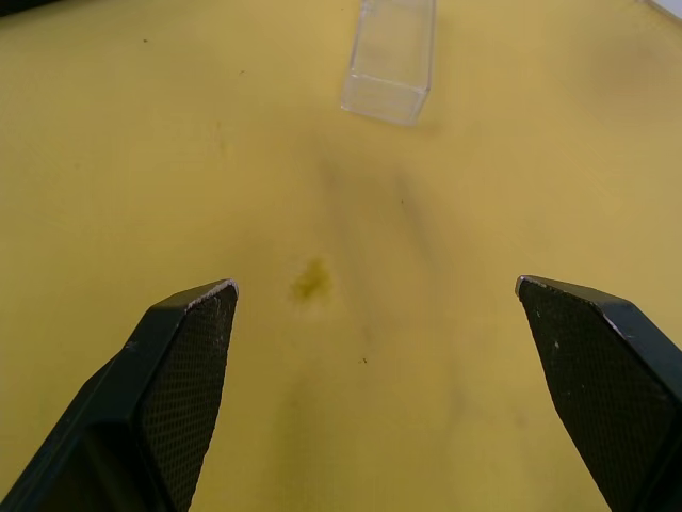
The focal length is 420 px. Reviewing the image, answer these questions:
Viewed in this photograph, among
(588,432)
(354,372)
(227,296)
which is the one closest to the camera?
(588,432)

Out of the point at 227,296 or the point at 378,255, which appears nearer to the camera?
the point at 227,296

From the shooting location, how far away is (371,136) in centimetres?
18.1

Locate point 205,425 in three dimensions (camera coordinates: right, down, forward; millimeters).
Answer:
(-26, 33, 80)

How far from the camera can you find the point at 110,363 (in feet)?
0.215

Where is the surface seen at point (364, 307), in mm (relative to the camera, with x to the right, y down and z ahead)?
(9, 18, 144)

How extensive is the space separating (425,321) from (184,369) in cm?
9.3

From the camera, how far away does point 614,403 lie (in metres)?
0.067

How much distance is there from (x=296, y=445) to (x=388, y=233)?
0.272ft

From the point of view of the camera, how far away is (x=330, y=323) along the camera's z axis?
0.138 metres

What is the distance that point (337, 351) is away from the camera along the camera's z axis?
0.439 feet

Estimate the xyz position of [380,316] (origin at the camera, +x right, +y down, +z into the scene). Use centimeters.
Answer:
(1.5, 2.1, 14.3)

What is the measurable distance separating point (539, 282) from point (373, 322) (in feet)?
0.195

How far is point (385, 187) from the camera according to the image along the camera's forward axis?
0.171 m

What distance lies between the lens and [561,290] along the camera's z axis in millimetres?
86

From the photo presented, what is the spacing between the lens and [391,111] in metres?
0.185

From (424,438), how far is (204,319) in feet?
0.267

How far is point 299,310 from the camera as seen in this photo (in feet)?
0.452

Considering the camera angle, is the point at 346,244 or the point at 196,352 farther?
the point at 346,244

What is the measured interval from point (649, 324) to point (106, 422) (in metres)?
0.087

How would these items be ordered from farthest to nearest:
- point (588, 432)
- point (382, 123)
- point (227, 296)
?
point (382, 123)
point (227, 296)
point (588, 432)

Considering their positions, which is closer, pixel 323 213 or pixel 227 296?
pixel 227 296
